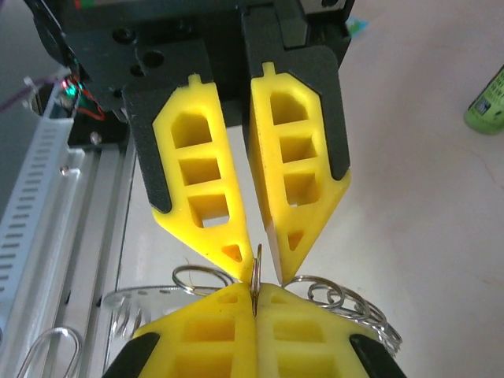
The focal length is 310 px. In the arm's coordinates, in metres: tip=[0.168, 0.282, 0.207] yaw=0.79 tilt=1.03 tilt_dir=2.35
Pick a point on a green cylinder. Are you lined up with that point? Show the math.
Green cylinder: pixel (483, 116)
Going straight down, the gripper lands at: (248, 353)
Error right in the picture ≈ 0.280 m
Error up in the picture ≈ 0.254 m
Picture right, in the arm's axes = (cos(yaw), sin(yaw)) = (cos(0.79), sin(0.79)) = (0.704, 0.710)
Picture up, in the arm's axes = (-sin(yaw), cos(yaw)) = (-0.710, 0.704)
Move = error right × picture right + error up × picture up = 0.280 × (0.704, 0.710) + 0.254 × (-0.710, 0.704) = (0.017, 0.378) m
New position = tip + move = (0.168, 0.282) + (0.017, 0.378) = (0.185, 0.660) m
Length of the move = √(0.017² + 0.378²) = 0.378 m
Lined up (within 0.02 m)? 0.378 ≥ 0.02, so no
